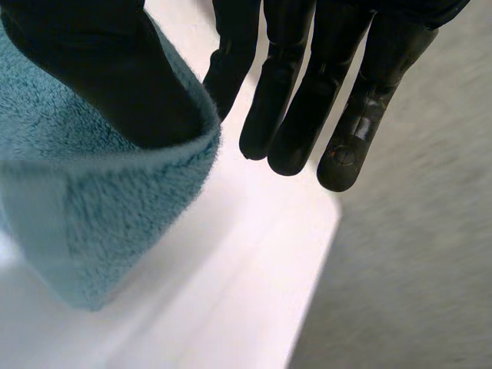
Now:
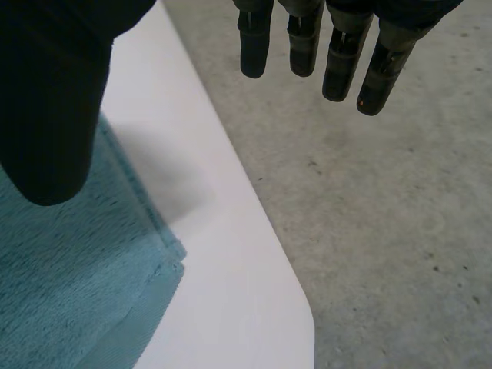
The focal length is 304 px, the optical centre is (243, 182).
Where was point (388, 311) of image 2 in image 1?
[395, 199]
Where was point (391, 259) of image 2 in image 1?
[392, 161]
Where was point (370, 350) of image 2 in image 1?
[386, 228]
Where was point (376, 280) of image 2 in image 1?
[383, 178]
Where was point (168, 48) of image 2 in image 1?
[208, 41]
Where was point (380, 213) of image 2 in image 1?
[379, 129]
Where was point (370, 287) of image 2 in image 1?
[379, 184]
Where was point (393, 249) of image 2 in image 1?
[392, 154]
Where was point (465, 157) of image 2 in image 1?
[440, 74]
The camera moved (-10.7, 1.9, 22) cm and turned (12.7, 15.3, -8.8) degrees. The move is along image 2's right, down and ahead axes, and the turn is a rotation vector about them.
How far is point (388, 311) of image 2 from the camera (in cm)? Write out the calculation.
In image 1: (395, 199)
Lens distortion: small
Without the rotation = (395, 199) rotated by (-12.7, -15.3, 8.8) degrees = (299, 280)
Parallax in x = 299 - 388 = -89 px
Pixels from centre = 299 - 243 = 56 px
Depth = (focal length × move right - pixels from centre × move ahead) / parallax = (304 × (-10.7) - 56 × 22) / (-89) = (-3252.8 - 1232) / (-89) = -4484.8 / (-89) = 50.4 cm
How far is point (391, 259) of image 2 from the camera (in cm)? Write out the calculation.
In image 1: (392, 161)
Lens distortion: small
Without the rotation = (392, 161) rotated by (-12.7, -15.3, 8.8) degrees = (299, 243)
Parallax in x = 299 - 391 = -92 px
Pixels from centre = 299 - 243 = 56 px
Depth = (focal length × move right - pixels from centre × move ahead) / parallax = (304 × (-10.7) - 56 × 22) / (-92) = (-3252.8 - 1232) / (-92) = -4484.8 / (-92) = 48.7 cm
